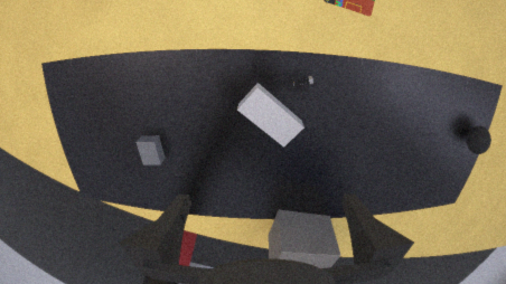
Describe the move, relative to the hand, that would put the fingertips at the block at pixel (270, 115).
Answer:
right 0.004 meters, up 0.009 meters, forward 0.107 meters
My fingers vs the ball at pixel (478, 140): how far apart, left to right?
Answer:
right 0.302 meters
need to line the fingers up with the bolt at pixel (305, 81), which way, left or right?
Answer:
right
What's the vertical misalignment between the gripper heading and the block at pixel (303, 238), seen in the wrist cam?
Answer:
down 0.146 meters
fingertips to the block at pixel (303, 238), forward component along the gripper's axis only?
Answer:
0.066 meters
